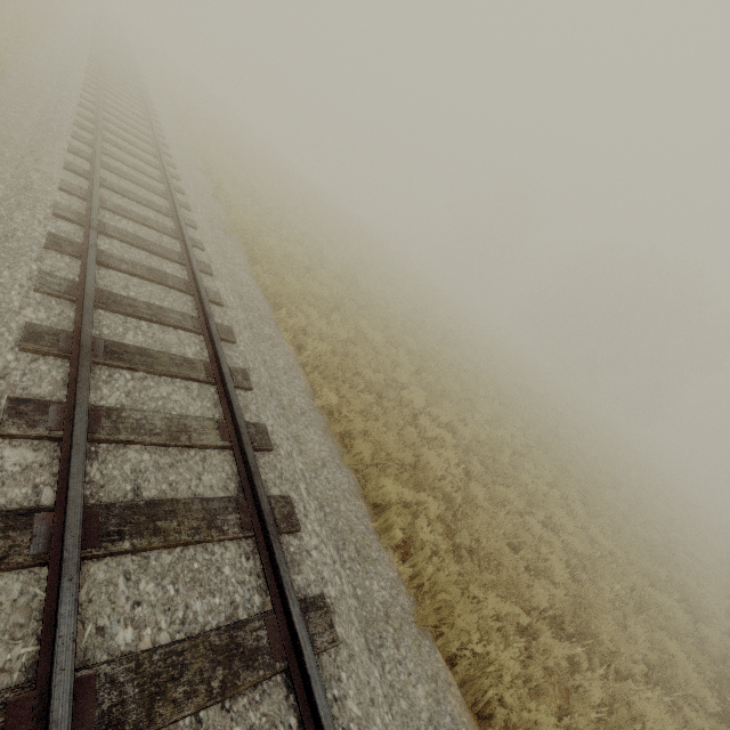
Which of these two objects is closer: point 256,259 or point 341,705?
point 341,705

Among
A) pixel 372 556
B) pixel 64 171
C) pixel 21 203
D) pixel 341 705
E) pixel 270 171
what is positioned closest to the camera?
pixel 341 705

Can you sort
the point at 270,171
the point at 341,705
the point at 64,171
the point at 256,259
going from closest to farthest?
the point at 341,705 → the point at 64,171 → the point at 256,259 → the point at 270,171

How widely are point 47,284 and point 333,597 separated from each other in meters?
4.81

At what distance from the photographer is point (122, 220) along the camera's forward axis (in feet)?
22.2

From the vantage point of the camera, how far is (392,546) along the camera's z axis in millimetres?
5637

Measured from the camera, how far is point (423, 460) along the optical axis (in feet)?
24.3

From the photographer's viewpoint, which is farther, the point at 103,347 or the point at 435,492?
the point at 435,492

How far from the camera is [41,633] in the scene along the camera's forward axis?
2180 mm

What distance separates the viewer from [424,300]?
82.8 ft

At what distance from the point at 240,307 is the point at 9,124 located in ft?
19.0

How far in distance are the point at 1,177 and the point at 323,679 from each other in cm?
819

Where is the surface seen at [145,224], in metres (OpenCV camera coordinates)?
(-4.27, -2.74, 7.10)

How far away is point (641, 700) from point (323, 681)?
6070mm

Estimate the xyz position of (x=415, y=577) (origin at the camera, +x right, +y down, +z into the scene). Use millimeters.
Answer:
(709, 2973, 5102)

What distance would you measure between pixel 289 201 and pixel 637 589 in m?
21.7

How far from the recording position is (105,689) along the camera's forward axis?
218cm

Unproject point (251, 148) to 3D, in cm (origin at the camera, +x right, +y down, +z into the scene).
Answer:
(-880, -1676, 2830)

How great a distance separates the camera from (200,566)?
3.07 metres

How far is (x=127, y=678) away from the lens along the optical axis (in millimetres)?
2268

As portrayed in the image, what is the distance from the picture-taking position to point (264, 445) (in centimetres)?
452

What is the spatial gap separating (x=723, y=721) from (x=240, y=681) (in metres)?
10.6

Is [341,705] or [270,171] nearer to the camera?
[341,705]
